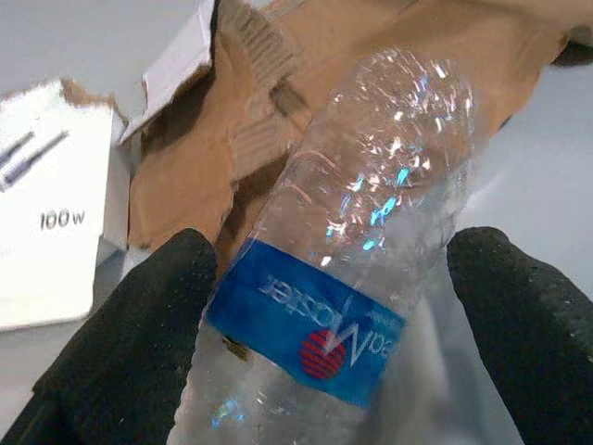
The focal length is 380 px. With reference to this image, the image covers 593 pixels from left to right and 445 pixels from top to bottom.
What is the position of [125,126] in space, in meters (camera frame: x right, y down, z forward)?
(-0.085, -0.047, 0.182)

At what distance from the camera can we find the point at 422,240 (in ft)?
0.327

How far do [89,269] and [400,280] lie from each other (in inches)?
4.58

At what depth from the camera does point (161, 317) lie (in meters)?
0.072

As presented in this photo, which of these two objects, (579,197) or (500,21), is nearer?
(579,197)

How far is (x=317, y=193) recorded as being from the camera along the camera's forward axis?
98 mm

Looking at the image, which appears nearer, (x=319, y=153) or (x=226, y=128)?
(x=319, y=153)

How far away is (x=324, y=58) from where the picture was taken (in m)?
0.182

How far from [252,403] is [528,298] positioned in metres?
0.064

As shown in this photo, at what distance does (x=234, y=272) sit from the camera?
0.092 meters

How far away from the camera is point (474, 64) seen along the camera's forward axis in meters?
0.150

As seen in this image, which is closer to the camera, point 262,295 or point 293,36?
point 262,295

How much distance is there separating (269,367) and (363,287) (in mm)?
28

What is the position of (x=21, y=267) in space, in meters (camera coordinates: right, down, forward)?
(-0.112, 0.018, 0.150)

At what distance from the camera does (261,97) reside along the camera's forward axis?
0.501ft

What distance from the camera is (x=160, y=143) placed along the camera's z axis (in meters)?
0.174

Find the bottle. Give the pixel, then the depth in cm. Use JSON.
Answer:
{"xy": [352, 279], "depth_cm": 8.8}

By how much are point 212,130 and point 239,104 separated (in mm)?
16
